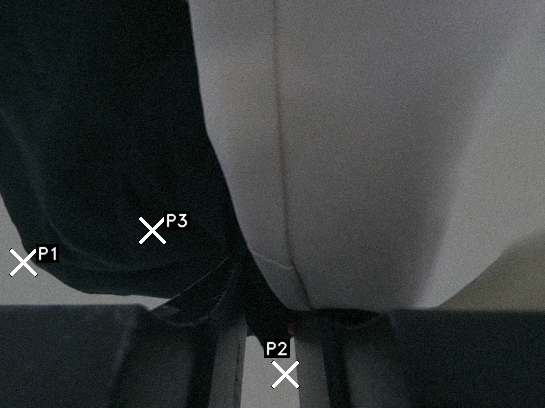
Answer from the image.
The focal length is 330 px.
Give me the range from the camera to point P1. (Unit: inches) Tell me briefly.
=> 11.2 inches or so.
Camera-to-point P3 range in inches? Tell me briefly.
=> 4.9 inches or so.
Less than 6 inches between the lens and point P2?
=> no
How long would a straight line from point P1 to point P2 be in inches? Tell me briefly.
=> Somewhere around 9.7 inches.
